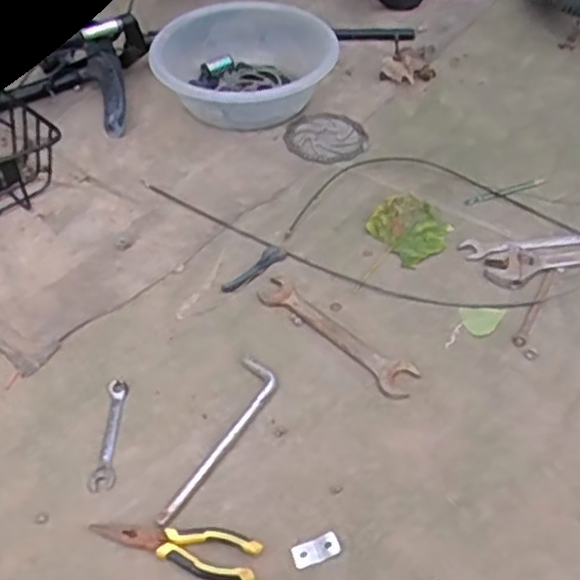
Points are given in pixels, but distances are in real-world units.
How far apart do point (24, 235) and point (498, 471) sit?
2.573 ft

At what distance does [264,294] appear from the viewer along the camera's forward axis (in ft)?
3.412

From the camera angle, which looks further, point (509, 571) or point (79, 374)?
point (79, 374)

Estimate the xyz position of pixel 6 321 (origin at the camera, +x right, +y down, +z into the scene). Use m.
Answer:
(-0.398, 0.045, 1.009)

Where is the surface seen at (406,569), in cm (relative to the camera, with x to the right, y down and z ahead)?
(12.7, 30.4, 76.4)

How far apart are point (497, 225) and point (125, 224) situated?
59.8 cm

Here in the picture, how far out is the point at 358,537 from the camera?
77.7cm

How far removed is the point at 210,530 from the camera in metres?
0.781

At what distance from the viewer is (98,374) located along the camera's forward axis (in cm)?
94.8

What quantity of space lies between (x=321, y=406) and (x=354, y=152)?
543 millimetres

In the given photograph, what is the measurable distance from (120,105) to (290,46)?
13.89 inches

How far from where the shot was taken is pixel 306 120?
1.346 metres

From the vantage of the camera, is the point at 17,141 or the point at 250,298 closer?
the point at 250,298

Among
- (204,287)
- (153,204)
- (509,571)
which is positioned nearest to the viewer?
(509,571)

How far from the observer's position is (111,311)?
3.369 feet

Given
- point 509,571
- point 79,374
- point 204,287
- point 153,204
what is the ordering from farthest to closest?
point 153,204 → point 204,287 → point 79,374 → point 509,571

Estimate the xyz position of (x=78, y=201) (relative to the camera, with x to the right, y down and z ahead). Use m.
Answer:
(-0.350, -0.147, 1.191)

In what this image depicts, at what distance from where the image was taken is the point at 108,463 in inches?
33.75

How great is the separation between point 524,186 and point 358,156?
287 millimetres

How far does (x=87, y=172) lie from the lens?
4.078 ft

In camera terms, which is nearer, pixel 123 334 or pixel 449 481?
pixel 449 481

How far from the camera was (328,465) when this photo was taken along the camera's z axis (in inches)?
33.00

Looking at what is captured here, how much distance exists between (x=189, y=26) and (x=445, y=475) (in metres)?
0.968
